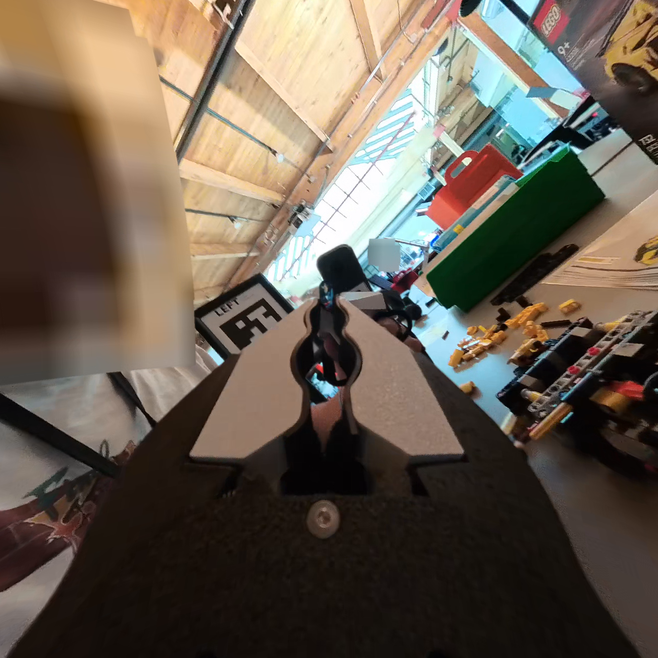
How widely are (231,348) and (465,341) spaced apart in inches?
21.29

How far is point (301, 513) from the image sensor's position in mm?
50

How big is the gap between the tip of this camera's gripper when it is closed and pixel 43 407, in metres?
0.29

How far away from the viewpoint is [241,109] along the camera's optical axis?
319.5 cm

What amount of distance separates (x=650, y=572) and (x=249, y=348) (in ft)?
0.55

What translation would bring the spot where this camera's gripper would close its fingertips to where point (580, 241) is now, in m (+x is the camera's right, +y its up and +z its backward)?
(0.342, 0.104, -0.222)

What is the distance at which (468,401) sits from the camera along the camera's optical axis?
0.254 ft

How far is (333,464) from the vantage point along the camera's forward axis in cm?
32.5

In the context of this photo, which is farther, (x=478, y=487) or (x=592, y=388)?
(x=592, y=388)

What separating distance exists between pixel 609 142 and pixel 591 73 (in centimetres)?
49.9

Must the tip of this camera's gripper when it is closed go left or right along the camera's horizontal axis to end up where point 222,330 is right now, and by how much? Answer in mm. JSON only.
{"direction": "left", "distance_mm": 272}

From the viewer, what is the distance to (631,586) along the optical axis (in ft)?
0.34

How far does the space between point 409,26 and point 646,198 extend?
18.055ft

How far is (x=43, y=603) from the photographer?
0.578 feet

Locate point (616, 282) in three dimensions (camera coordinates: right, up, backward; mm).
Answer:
(256, 41, -246)

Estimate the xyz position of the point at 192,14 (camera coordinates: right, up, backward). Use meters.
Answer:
(-1.080, 2.490, -2.184)

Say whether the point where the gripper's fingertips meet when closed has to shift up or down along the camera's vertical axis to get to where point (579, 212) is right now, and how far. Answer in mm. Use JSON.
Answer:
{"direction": "up", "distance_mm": 169}

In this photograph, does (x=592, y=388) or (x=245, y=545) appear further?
(x=592, y=388)

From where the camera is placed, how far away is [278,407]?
7.5cm

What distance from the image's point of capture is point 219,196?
13.235 feet

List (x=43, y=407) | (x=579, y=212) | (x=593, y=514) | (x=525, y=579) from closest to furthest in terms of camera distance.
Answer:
(x=525, y=579), (x=593, y=514), (x=43, y=407), (x=579, y=212)

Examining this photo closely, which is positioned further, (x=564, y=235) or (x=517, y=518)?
(x=564, y=235)

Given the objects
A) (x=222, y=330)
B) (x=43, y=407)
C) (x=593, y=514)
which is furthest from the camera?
(x=222, y=330)

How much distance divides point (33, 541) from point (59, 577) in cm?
3.1

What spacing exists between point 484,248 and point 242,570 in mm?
541

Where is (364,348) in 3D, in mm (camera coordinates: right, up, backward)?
(13, -7, -98)

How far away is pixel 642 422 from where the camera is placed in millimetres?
130
